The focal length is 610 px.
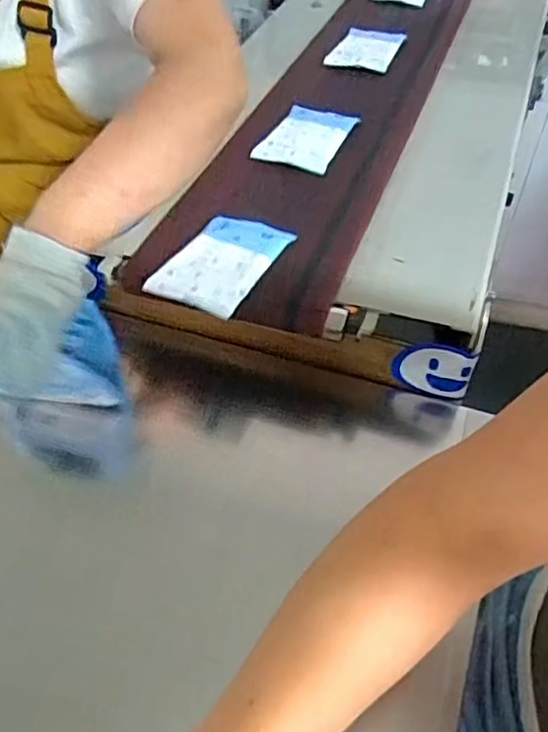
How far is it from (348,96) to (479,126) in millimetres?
555

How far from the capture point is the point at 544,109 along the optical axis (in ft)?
4.38

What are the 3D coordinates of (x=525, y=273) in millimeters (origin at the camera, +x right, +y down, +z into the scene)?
(647, -229, 1617)

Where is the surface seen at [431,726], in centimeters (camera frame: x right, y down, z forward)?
(10.2, 23.9, 38.6)

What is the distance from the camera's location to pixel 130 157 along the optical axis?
52.4 centimetres

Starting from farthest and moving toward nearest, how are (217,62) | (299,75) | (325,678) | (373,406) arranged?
1. (299,75)
2. (373,406)
3. (217,62)
4. (325,678)

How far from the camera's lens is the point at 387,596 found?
0.974ft

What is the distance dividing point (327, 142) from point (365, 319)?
0.28 meters

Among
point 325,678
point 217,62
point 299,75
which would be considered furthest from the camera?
point 299,75

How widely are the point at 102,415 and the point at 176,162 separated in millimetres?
243

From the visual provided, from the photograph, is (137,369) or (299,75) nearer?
(137,369)

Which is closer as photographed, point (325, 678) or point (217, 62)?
point (325, 678)

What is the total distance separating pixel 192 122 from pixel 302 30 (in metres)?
0.66

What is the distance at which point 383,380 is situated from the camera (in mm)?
591

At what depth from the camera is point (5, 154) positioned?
2.466ft

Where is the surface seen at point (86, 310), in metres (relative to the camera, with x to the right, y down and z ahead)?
(-0.167, -0.046, 0.536)

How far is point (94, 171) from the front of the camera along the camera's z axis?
0.51 meters

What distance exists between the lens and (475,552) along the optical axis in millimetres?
303

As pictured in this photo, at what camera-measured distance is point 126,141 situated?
52.4cm

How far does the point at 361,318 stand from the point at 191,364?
206 mm

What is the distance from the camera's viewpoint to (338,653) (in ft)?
0.94

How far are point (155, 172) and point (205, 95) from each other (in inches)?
3.35
